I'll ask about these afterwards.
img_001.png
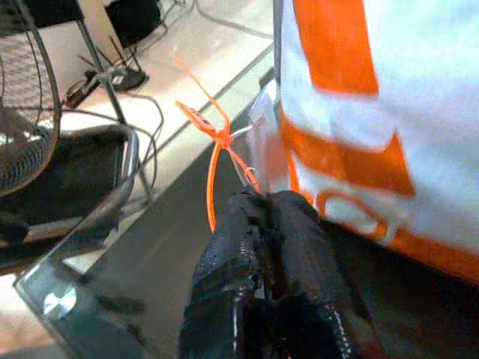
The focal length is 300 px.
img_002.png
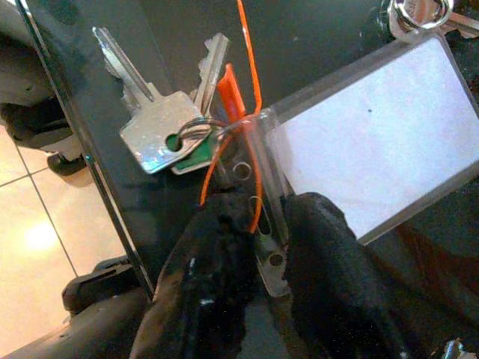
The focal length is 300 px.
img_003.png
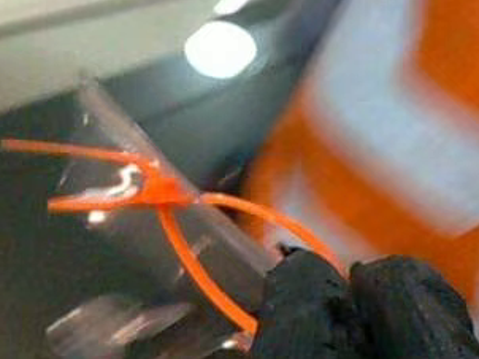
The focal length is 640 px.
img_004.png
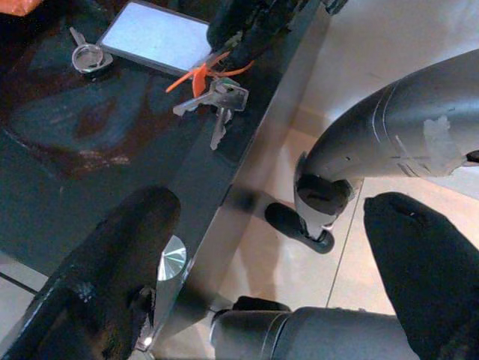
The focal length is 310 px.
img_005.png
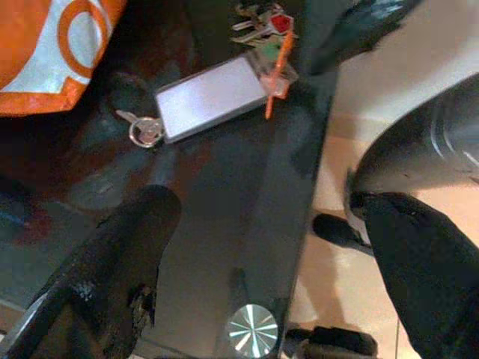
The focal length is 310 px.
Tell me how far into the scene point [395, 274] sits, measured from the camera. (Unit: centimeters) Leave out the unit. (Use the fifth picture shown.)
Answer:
8.0
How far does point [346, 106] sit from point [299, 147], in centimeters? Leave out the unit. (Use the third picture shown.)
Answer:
3.2
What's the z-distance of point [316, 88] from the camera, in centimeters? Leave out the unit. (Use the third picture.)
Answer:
26.3
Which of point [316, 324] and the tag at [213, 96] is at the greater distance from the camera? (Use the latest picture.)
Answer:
point [316, 324]
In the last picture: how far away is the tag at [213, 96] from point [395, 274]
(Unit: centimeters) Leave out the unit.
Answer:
19.5
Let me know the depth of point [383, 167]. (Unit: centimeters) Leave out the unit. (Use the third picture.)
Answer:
22.9
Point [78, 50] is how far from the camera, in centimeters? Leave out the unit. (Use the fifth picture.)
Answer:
24.5
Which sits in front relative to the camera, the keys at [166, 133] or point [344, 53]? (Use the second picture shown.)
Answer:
keys at [166, 133]
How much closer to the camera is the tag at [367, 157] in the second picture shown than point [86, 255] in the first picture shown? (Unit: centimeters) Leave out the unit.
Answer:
18.7
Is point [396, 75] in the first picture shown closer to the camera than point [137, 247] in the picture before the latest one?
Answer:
No.
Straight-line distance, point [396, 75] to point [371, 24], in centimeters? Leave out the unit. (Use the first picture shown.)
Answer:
2.5
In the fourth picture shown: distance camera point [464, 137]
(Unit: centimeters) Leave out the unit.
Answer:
21.4
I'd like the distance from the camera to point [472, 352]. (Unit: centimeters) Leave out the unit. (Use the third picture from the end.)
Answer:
6.9
